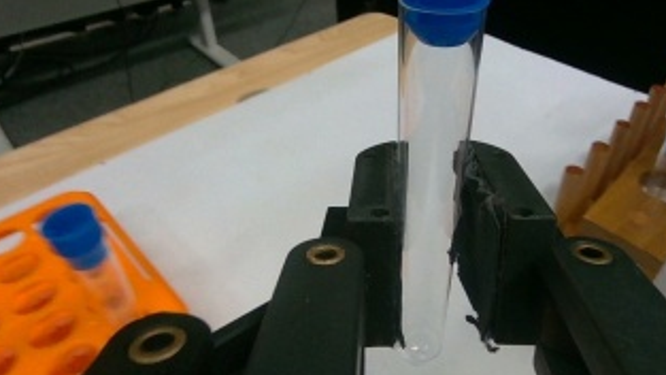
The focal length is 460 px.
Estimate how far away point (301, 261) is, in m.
0.070
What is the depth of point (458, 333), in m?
0.248
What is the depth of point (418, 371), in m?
0.231
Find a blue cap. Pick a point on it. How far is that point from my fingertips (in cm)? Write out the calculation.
Where the fingertips would meet: pixel (426, 198), depth: about 11.4 cm
Blue cap: pixel (73, 231), depth: about 14.8 cm
Forward = object depth - fingertip depth = 14.8 - 11.4 = 3.4 cm
Right of the fingertips: about -11.1 cm
Down from the fingertips: about 1.3 cm
Distance = sqrt(forward^2 + right^2 + down^2) = sqrt(3.4^2 + (-11.1)^2 + 1.3^2) = 11.7 cm
